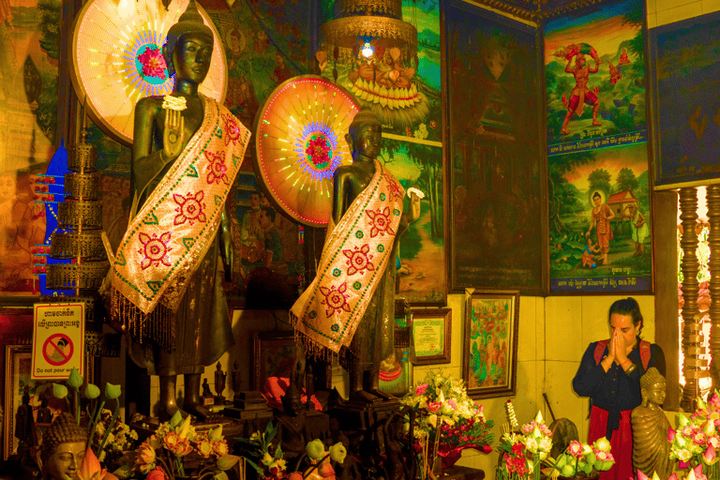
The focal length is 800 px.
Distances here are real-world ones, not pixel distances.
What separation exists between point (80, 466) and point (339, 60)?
4368 mm

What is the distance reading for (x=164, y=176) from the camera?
13.3ft

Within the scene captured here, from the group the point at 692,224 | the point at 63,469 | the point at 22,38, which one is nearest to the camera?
the point at 63,469

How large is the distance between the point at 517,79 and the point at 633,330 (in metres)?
2.73

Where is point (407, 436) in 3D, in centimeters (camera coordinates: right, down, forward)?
(29, 118, 483)

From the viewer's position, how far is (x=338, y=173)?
5027 millimetres

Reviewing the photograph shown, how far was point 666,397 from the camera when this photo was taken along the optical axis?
23.8 ft

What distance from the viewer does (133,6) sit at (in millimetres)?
5082

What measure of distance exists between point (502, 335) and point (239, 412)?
3922mm

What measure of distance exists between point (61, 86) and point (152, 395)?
2.00 m

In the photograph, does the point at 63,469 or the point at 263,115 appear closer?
the point at 63,469

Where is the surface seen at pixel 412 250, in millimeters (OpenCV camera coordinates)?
(450, 93, 6926)

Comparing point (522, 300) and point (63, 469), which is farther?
point (522, 300)

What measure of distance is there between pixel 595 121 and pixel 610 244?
1232 mm

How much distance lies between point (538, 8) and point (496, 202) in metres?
2.22

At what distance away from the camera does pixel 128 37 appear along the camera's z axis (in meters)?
5.04

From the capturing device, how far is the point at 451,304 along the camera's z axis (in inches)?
286

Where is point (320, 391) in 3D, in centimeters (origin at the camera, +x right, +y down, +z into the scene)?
(-26, 99, 523)

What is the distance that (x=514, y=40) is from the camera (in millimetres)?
8164

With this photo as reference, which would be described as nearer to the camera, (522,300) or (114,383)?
(114,383)

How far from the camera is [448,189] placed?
7.31 metres

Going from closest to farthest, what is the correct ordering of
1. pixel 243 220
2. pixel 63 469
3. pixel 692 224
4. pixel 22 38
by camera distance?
1. pixel 63 469
2. pixel 22 38
3. pixel 243 220
4. pixel 692 224

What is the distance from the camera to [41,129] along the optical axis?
485cm
